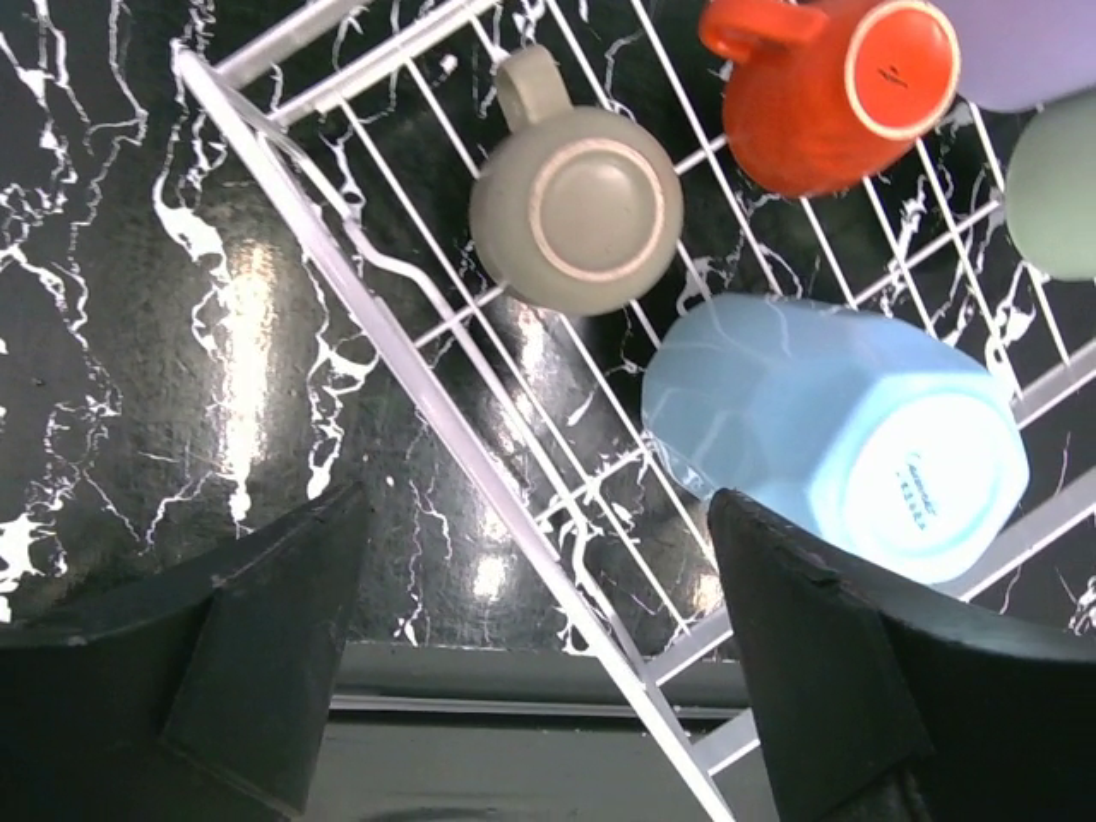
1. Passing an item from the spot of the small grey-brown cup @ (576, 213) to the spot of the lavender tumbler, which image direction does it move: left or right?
right
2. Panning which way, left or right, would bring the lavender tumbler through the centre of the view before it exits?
right
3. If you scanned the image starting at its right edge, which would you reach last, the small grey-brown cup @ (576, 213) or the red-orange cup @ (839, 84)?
the small grey-brown cup
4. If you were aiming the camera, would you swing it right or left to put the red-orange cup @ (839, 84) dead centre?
right
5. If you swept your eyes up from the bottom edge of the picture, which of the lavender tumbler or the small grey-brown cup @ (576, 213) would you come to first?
the small grey-brown cup
